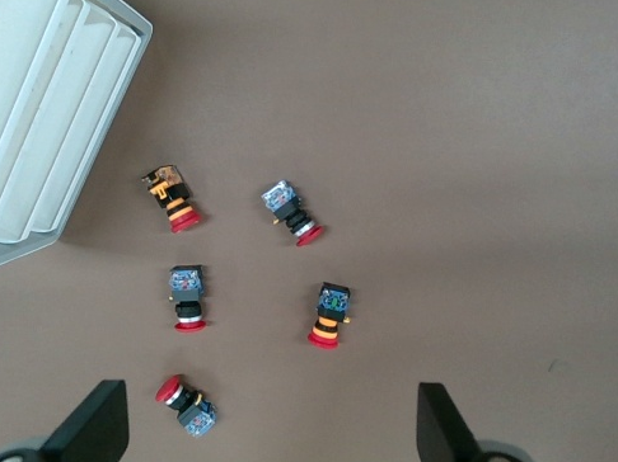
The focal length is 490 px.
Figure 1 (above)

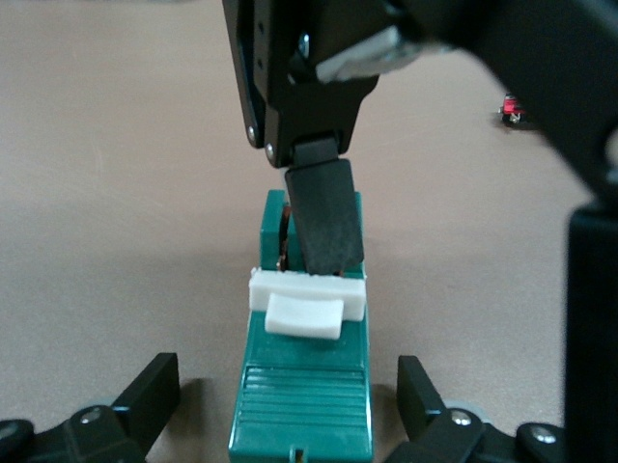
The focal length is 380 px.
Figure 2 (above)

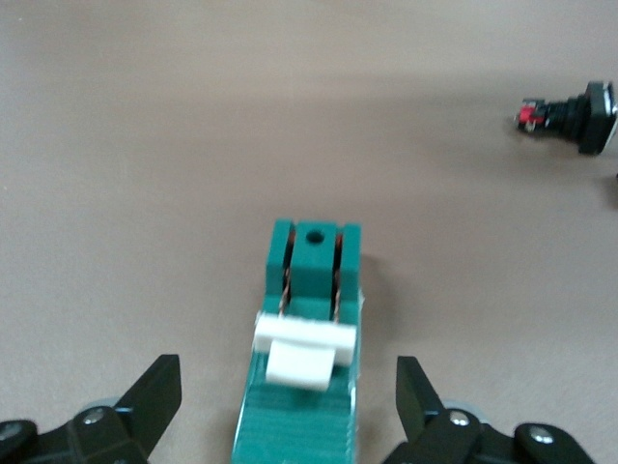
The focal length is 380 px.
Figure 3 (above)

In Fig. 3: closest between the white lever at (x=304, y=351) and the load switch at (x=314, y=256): white lever
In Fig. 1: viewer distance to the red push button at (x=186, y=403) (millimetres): 627
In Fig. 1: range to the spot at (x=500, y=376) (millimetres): 648
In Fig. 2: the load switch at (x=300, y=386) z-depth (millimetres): 122
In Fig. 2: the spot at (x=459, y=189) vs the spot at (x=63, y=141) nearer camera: spot at (x=459, y=189)
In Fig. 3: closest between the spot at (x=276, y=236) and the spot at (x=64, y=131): spot at (x=276, y=236)
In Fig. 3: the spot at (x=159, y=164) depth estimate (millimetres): 285
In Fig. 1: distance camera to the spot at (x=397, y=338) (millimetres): 636
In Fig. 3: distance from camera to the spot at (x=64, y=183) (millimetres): 273
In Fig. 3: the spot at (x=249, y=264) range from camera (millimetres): 221
